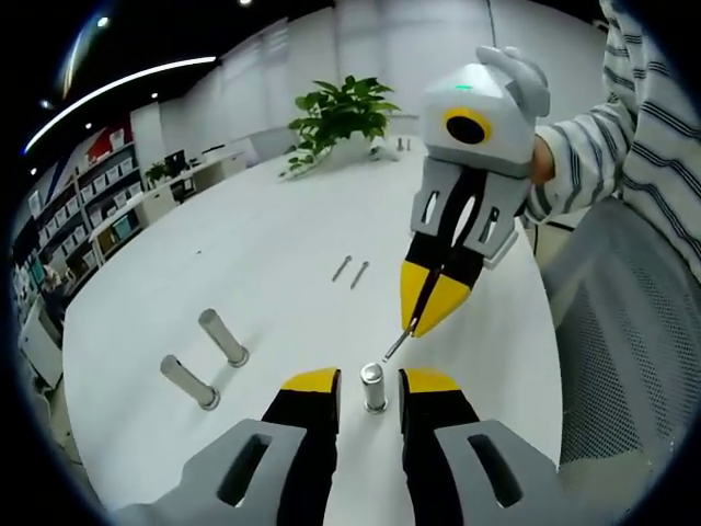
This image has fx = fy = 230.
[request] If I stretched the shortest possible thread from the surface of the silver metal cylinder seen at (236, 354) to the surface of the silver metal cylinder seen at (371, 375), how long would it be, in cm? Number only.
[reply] 12
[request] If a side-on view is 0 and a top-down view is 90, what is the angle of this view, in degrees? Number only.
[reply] 36
